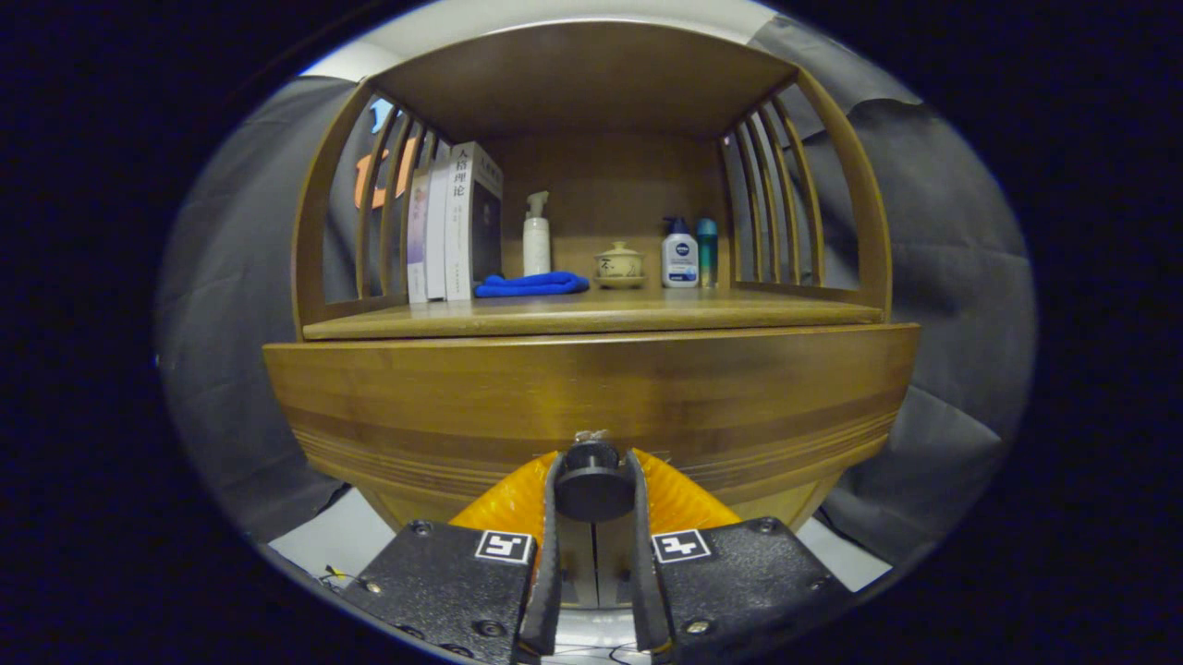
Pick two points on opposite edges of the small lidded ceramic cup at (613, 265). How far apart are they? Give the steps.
Actual size ≈ 7.2 cm
Edge pixels: (596, 265), (642, 265)
Size in the image = 642 - 596 = 46 px
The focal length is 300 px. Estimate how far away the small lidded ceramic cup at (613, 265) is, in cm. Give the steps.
Depth = focal length · actual size / size in the image = 300 · 7.2 / 46 = 47.0 cm
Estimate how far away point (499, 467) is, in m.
0.155
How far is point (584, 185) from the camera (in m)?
0.474
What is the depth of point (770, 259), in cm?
37.3
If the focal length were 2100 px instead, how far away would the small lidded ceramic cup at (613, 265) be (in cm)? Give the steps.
Depth = focal length · actual size / size in the image = 2100 · 7.2 / 46 = 328.7 cm
